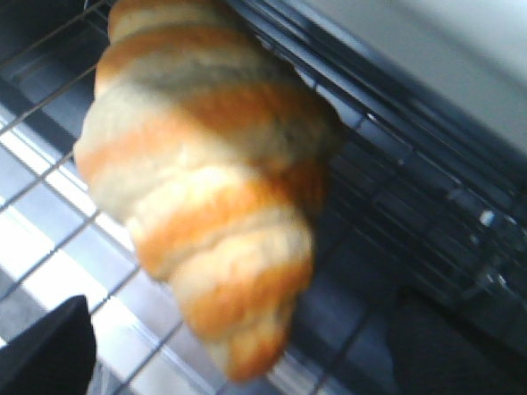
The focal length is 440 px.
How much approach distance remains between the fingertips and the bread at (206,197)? 2.2 centimetres or so.
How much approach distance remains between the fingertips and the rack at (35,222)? 7.3 centimetres or so.
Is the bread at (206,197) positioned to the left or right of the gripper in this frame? The bread at (206,197)? left.
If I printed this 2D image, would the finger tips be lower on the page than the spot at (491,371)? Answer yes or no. No.
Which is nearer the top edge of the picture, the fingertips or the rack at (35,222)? The rack at (35,222) is closer to the top edge than the fingertips.
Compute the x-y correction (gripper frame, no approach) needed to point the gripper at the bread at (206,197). It's 1.1 centimetres left and 2.8 centimetres up.
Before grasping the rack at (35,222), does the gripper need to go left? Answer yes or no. Yes.
